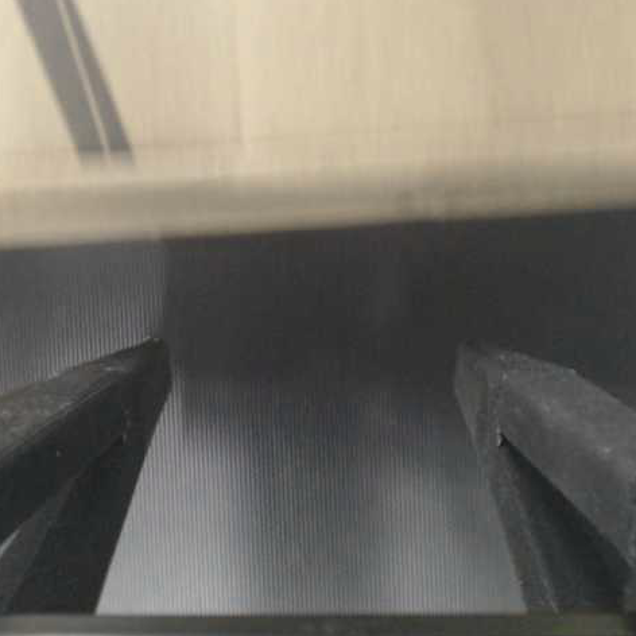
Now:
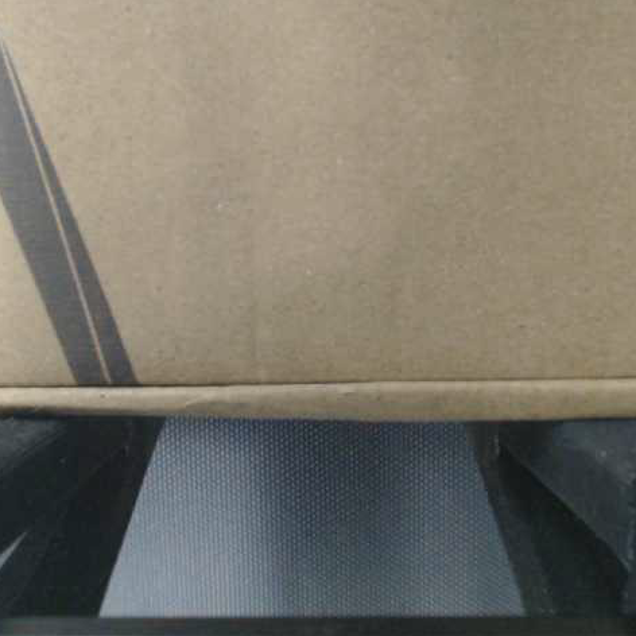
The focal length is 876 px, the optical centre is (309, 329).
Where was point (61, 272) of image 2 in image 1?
out of view
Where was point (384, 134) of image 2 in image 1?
out of view
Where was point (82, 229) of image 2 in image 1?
out of view
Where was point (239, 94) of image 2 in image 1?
out of view
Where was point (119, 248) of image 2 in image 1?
out of view
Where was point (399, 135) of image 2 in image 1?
out of view
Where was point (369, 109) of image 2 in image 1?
out of view
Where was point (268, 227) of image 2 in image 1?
out of view
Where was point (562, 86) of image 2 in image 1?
out of view
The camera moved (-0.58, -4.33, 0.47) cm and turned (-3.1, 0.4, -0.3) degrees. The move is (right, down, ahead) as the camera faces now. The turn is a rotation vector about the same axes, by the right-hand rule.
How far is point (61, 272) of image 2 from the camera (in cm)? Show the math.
Match in image 1: out of view, so can't triangulate
Depth ≈ 10.9 cm
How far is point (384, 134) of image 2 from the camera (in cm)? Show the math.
Match in image 1: out of view, so can't triangulate
Depth ≈ 10.0 cm
